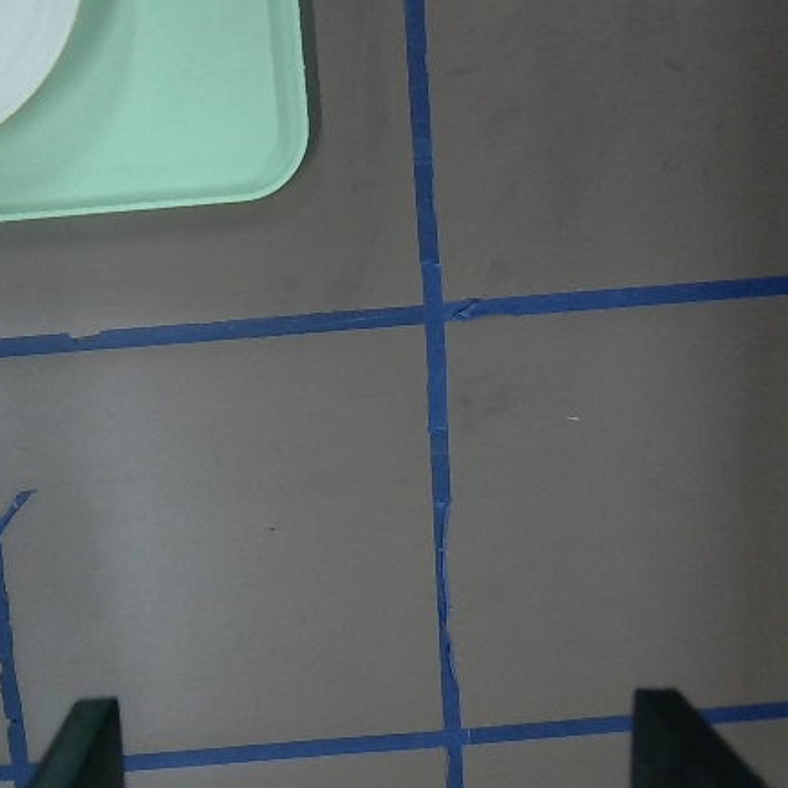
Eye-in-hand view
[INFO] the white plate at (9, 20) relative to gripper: left by 16.0 cm, up by 22.0 cm, forward by 26.8 cm
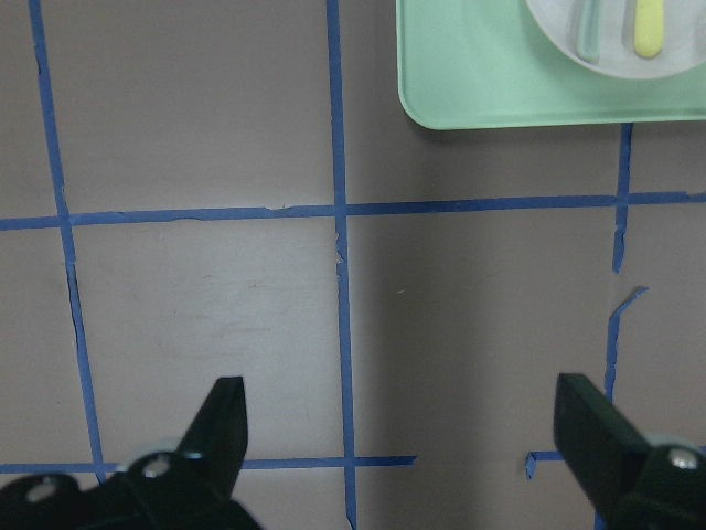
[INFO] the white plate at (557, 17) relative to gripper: right by 13.8 cm, up by 17.9 cm, forward by 29.8 cm
